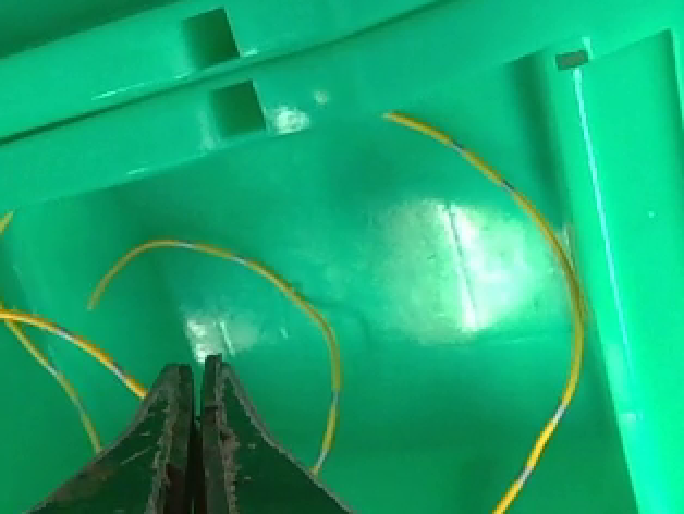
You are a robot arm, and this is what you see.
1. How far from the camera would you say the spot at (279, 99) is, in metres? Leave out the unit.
0.110
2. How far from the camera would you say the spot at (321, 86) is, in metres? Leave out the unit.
0.108
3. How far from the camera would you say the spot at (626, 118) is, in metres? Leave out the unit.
0.137
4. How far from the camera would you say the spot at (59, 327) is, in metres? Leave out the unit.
0.223
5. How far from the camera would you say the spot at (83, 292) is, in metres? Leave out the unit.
0.222
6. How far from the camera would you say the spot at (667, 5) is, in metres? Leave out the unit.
0.134
